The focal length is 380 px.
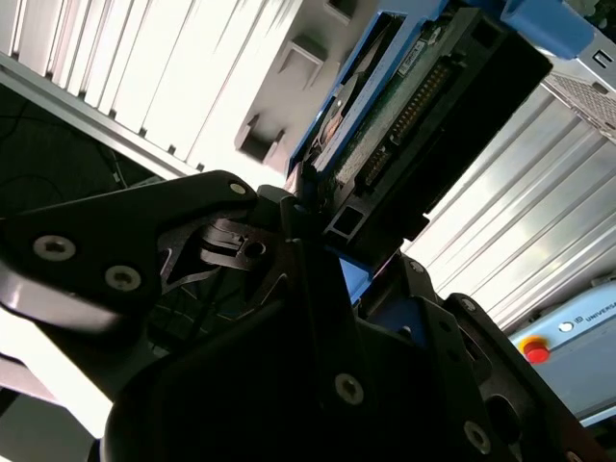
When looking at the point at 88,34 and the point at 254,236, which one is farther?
the point at 88,34

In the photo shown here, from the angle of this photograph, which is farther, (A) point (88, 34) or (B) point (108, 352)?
(A) point (88, 34)

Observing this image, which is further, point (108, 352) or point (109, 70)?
point (109, 70)

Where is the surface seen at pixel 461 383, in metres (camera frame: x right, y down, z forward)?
(0.033, 0.033, 0.081)

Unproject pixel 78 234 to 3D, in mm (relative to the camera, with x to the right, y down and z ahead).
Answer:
(-44, 1, 73)

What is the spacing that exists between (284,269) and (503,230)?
0.456m

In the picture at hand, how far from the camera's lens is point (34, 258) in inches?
2.54

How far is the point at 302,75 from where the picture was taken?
39.9cm

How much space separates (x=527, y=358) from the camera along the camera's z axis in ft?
1.678

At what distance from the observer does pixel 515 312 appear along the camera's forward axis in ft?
1.759

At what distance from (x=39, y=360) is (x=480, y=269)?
0.523m

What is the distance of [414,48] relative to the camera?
4.44 inches

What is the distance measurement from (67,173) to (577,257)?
1.623 metres

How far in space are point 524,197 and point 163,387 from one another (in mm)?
488

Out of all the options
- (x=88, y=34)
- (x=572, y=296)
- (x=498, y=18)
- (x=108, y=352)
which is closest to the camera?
(x=108, y=352)

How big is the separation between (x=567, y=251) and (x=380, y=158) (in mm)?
488

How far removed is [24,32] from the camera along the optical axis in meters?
0.418

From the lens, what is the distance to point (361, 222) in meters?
0.112

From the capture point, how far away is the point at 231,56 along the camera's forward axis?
1.342ft

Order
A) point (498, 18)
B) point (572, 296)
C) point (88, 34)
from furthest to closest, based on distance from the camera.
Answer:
point (572, 296) → point (88, 34) → point (498, 18)

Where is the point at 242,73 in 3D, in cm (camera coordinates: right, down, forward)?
(-7.1, -17.1, 41.7)

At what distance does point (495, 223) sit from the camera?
47.3 cm
